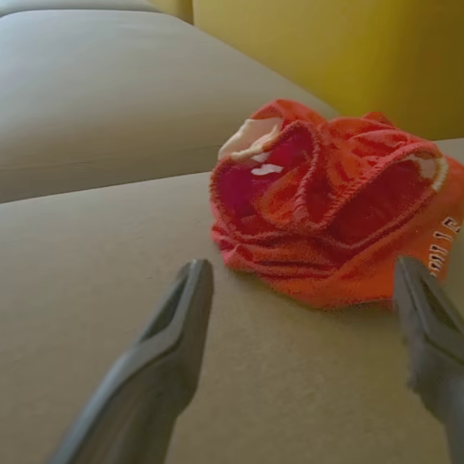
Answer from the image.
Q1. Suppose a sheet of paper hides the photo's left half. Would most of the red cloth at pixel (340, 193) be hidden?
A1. no

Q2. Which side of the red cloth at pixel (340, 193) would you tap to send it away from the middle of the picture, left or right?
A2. left

